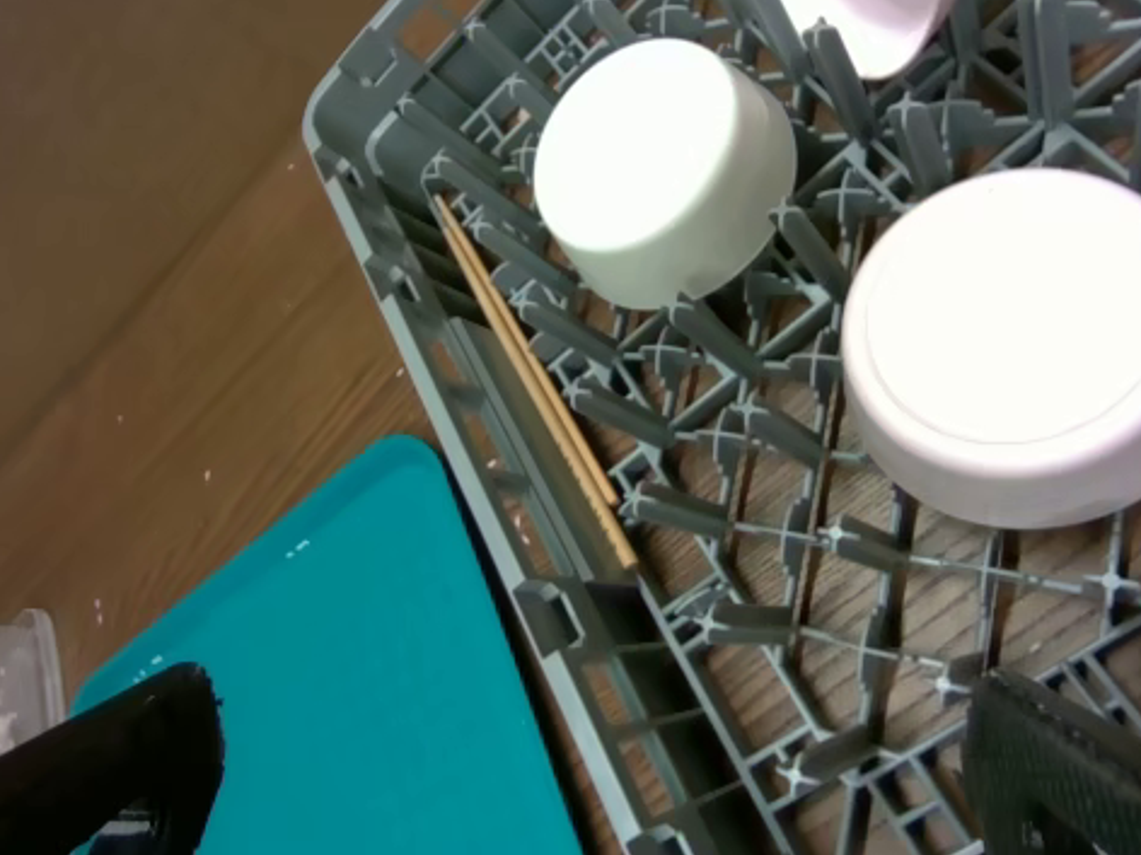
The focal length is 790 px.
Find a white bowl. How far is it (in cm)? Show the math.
Pixel: (1040, 353)
Opposite edges: (999, 175), (1075, 519)
Size in pixels = sqrt((1075 - 999)^2 + (519 - 175)^2) = 352 px
Physical size: about 10.8 cm
Distance from the camera = focal length * physical size / size in pixels = 790 * 10.8 / 352 = 24.2 cm
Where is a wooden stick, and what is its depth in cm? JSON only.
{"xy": [530, 368], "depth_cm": 41.9}
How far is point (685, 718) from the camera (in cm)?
32.0
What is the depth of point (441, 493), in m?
0.461
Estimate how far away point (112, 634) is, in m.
0.618
